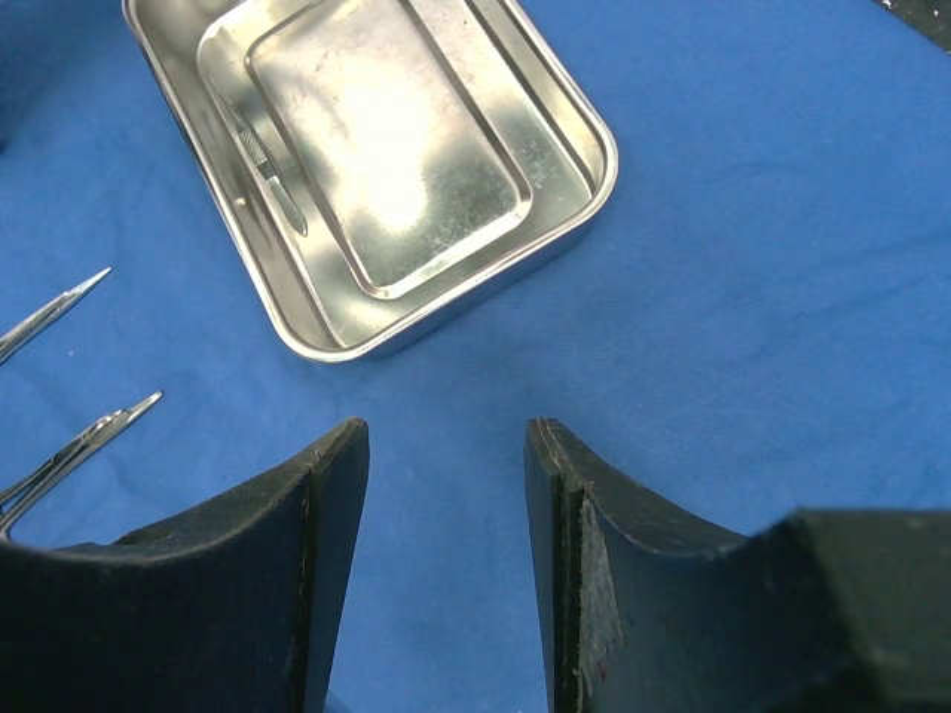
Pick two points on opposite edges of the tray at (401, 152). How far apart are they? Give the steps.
Actual size ≈ 15.7 cm
Edge pixels: (214, 196), (542, 38)
Size in the image = √((542 - 214)² + (196 - 38)²) = 364 px
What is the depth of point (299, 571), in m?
0.09
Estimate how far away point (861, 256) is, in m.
0.25
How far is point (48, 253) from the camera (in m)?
0.32
